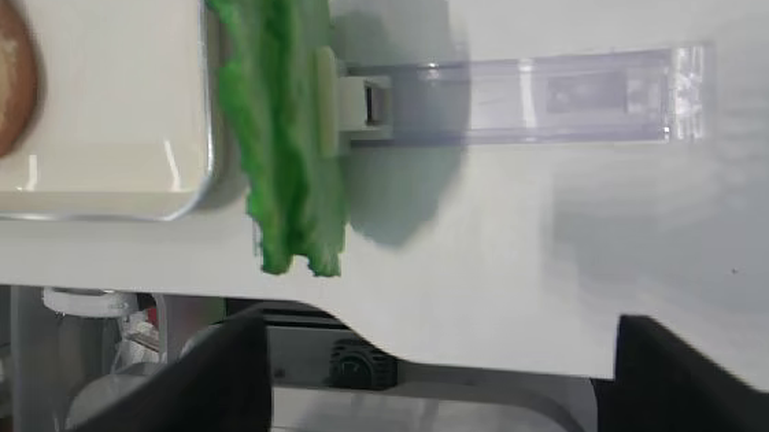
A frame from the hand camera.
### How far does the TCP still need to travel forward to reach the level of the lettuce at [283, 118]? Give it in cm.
8.2

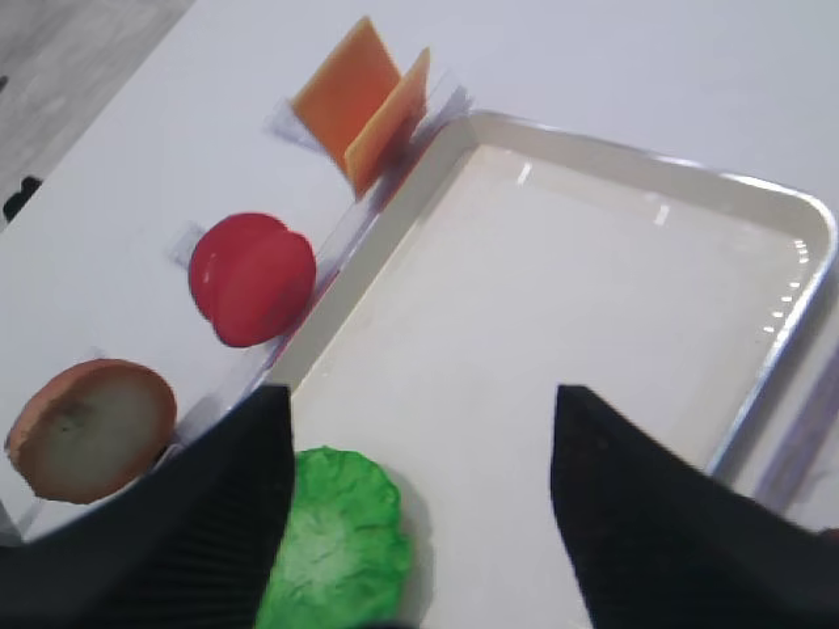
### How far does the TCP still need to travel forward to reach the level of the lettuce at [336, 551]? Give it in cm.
16.4

